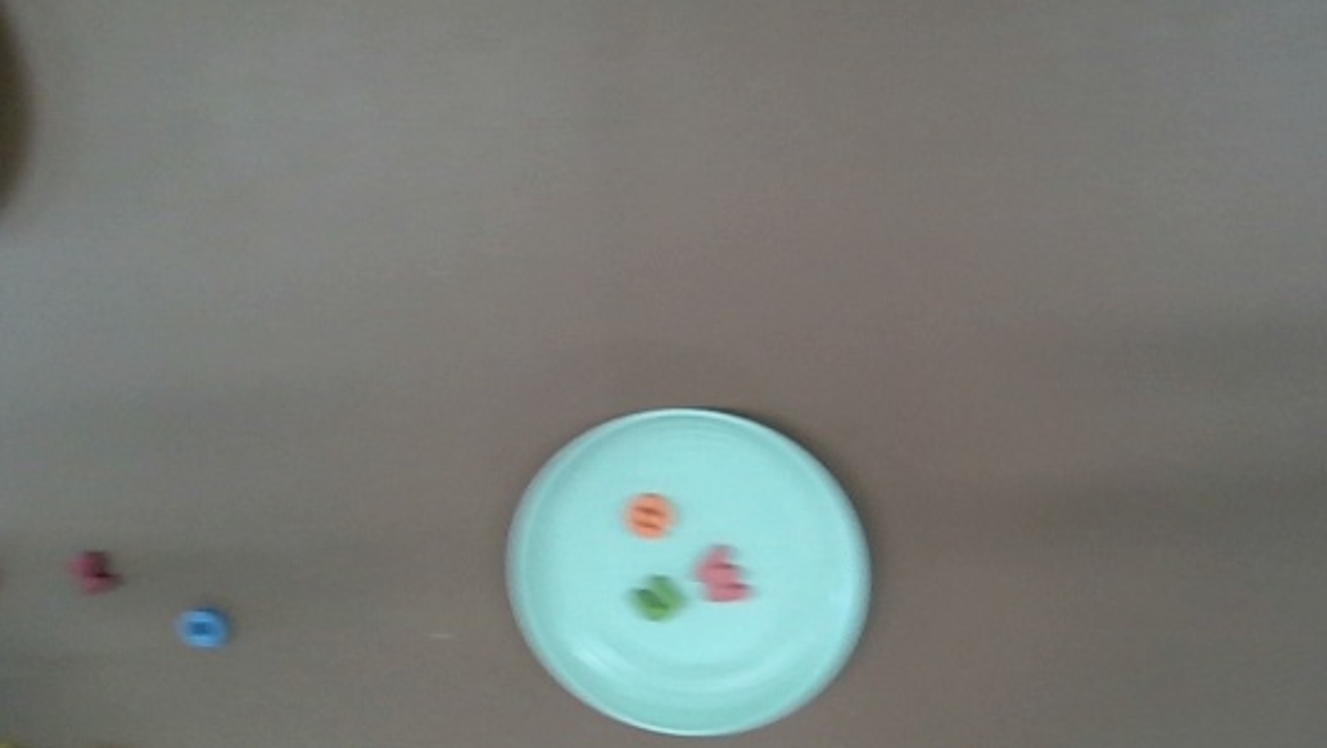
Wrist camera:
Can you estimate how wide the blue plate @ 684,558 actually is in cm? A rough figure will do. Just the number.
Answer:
20
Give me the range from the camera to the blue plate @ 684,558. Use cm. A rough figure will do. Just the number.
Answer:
56
